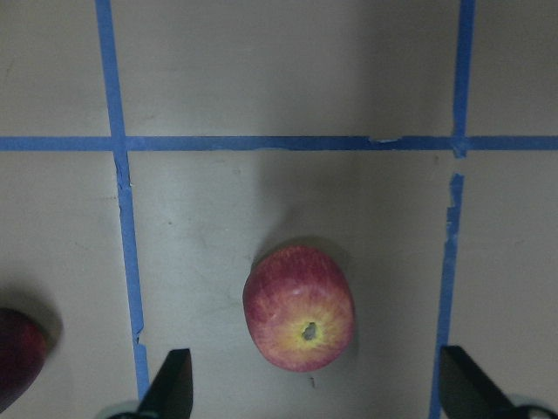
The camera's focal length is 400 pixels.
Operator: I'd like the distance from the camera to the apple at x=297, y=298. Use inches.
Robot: 9.6
